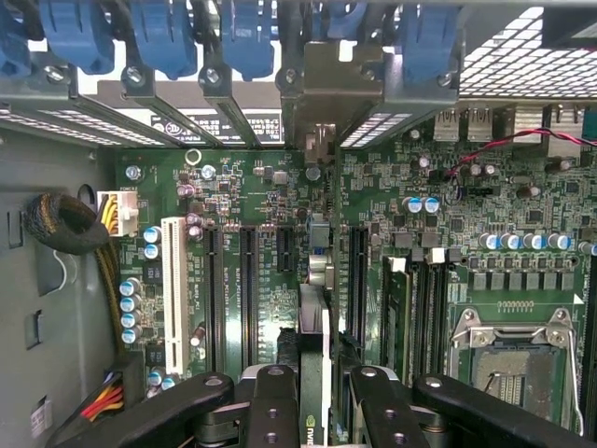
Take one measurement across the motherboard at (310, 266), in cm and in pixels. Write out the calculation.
Physical size: about 27.3 cm
Edge pixels: (121, 252), (588, 288)
Size in the image = sqrt((588 - 121)^2 + (288 - 252)^2) = 468 px
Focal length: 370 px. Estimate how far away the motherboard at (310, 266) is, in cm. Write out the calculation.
Distance from the camera = focal length * physical size / size in the image = 370 * 27.3 / 468 = 21.6 cm
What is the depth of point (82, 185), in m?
0.184
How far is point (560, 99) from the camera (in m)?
0.170
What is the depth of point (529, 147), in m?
0.190
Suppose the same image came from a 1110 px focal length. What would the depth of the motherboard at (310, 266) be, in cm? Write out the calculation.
Distance from the camera = focal length * physical size / size in the image = 1110 * 27.3 / 468 = 64.8 cm
